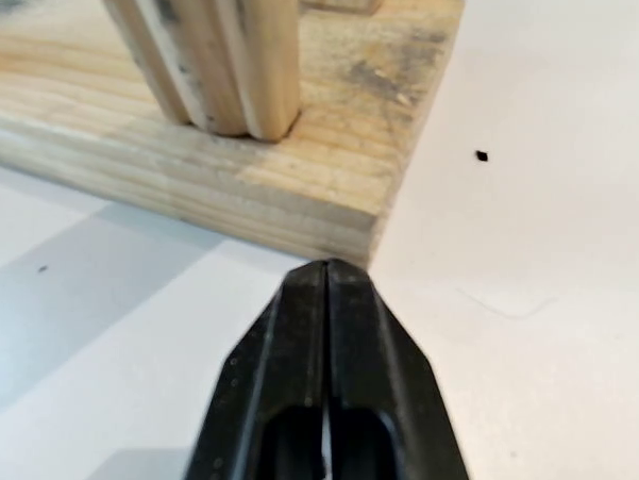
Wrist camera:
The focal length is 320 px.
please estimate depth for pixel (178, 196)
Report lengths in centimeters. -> The estimated depth of pixel (178, 196) from the camera is 10.5 cm.
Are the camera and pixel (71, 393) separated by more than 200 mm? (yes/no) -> no
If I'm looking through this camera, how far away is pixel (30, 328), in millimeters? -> Along the camera's viewing axis, pixel (30, 328) is 90 mm out.
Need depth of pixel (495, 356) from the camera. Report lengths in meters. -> In camera coordinates, pixel (495, 356) has a depth of 0.082 m.
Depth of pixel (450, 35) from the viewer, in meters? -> The camera is separated from pixel (450, 35) by 0.147 m.
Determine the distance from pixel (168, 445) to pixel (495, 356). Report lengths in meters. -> The 3D distance between pixel (168, 445) and pixel (495, 356) comes to 0.083 m.
